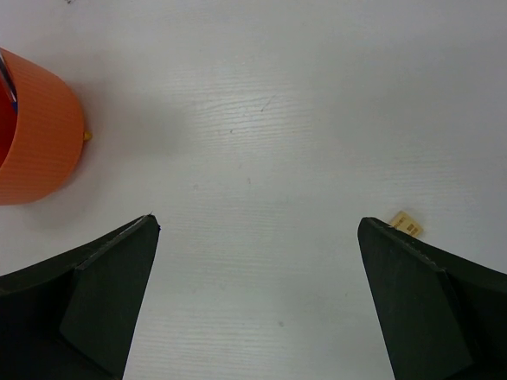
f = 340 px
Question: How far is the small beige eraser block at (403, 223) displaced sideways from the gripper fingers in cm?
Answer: right by 11.9 cm

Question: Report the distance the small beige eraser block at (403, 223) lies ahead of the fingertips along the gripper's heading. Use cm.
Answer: around 7.1 cm

